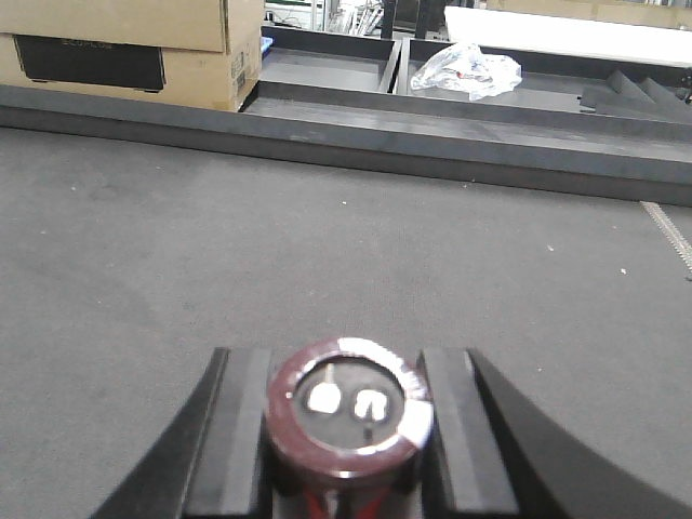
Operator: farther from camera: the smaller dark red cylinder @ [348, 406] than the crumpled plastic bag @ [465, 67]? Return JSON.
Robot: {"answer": false}
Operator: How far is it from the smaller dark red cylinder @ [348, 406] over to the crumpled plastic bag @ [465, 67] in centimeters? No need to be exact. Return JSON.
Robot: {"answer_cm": 157}
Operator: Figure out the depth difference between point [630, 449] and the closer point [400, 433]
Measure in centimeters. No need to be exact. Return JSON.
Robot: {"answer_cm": 41}
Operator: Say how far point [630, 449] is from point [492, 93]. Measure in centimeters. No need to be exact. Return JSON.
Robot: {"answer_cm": 118}
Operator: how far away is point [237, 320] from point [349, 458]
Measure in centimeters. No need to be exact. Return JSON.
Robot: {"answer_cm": 54}
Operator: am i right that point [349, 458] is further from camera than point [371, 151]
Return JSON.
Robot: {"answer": false}
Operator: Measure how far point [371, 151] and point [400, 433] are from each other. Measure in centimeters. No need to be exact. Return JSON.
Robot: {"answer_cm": 84}
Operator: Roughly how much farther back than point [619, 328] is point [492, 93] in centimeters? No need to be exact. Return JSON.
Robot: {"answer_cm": 86}
